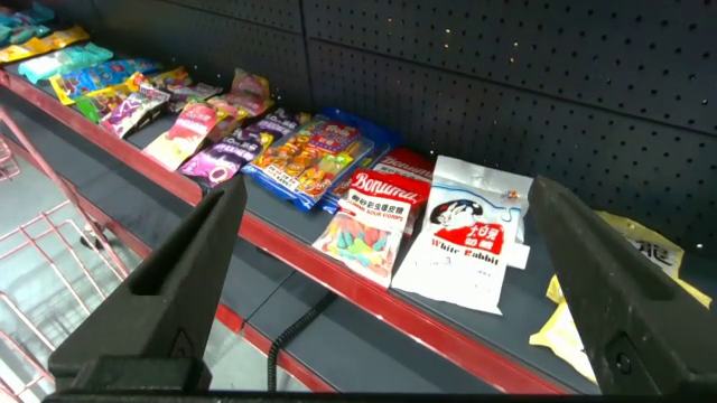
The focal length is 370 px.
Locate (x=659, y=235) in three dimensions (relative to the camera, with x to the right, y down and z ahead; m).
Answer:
(0.436, 0.045, 0.544)

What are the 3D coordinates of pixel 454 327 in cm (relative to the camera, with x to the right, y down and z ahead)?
(11.6, 15.4, 46.3)

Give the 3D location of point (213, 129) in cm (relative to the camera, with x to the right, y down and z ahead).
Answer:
(-29.4, -15.0, 72.8)

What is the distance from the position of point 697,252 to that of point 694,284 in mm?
68

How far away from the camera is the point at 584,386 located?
40.5 cm

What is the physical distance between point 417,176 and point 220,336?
734 millimetres

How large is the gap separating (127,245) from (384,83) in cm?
99.8

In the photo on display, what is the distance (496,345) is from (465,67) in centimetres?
39.9

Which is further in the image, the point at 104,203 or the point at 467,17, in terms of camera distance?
the point at 104,203

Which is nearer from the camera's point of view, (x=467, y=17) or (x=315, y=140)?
(x=467, y=17)

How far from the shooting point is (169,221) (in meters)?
1.147

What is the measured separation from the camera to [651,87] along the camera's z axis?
1.487 ft

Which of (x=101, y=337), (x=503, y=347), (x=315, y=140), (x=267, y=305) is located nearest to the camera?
(x=101, y=337)

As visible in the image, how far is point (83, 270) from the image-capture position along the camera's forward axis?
1138mm

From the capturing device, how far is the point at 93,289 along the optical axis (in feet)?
3.608

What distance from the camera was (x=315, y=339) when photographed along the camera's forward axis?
0.879 m

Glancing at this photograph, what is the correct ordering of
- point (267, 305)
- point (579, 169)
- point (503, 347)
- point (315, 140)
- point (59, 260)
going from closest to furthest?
point (503, 347) < point (579, 169) < point (315, 140) < point (267, 305) < point (59, 260)

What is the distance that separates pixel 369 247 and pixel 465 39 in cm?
33.7

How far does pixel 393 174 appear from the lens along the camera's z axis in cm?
59.8

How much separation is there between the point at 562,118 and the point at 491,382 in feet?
1.235

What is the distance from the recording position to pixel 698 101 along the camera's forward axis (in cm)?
43.7

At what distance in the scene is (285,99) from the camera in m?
0.841
